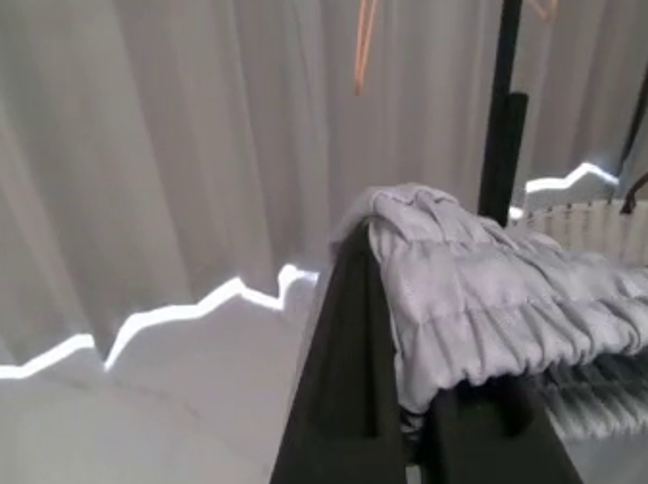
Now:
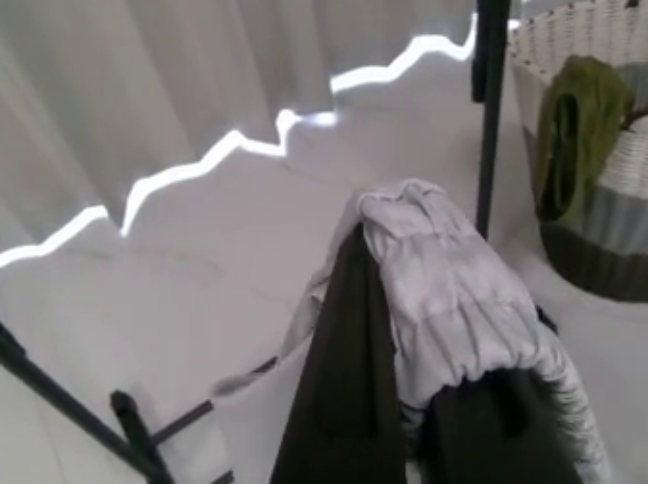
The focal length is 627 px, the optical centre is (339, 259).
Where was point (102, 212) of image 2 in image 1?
[90, 341]
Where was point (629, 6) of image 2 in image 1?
[624, 213]
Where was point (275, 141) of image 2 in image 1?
[275, 294]
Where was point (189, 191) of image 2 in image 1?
[181, 332]
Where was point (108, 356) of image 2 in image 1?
out of view
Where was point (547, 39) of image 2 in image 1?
[544, 233]
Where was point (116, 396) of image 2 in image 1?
out of view
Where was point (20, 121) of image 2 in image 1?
[28, 244]
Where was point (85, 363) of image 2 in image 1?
out of view
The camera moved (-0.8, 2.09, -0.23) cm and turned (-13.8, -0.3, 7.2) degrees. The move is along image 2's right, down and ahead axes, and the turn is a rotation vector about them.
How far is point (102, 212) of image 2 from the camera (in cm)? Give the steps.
Same point in image 1: (90, 341)
Lens distortion: small
With the camera's turn undone = (90, 341) rotated by (13.8, 0.3, -7.2) degrees = (98, 220)
Shift in y = 220 - 212 = 8 px, too small to triangulate
Estimated depth ≈ 146.3 cm
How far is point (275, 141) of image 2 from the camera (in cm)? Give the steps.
Same point in image 1: (275, 294)
Lens distortion: small
With the camera's turn undone = (275, 294) rotated by (13.8, 0.3, -7.2) degrees = (273, 150)
Shift in y = 150 - 141 = 9 px, too small to triangulate
Estimated depth ≈ 158.6 cm
